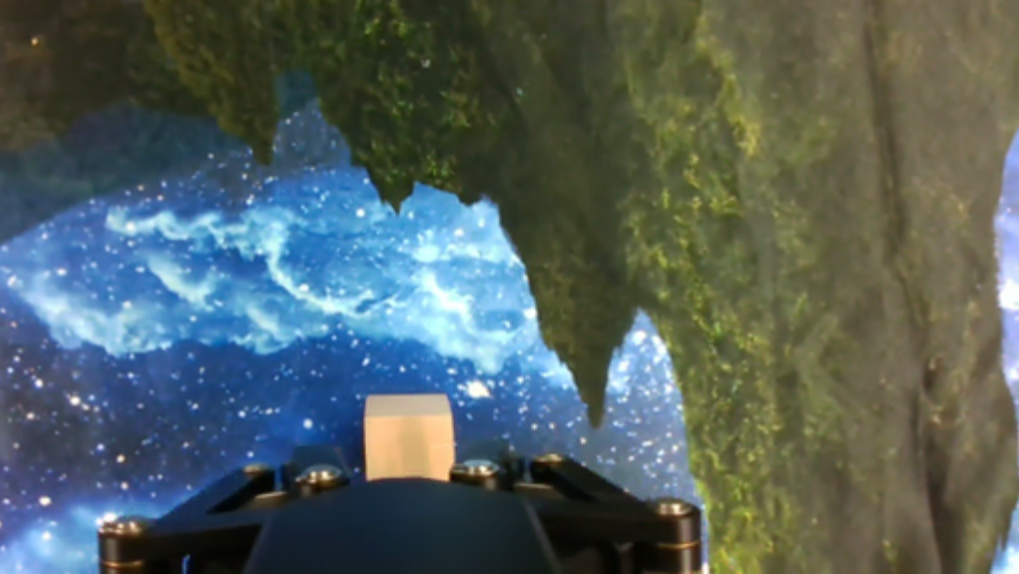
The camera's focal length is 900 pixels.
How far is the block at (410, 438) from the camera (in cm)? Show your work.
Actual span ≈ 3.0 cm
Edge pixels: (364, 438), (454, 438)
Span in pixels = 454 - 364 = 90 px
Depth = focal length × actual span / span in pixels = 900 × 3.0 / 90 = 30.0 cm
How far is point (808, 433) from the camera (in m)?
0.333
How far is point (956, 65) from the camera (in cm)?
32.7
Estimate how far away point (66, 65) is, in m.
0.320
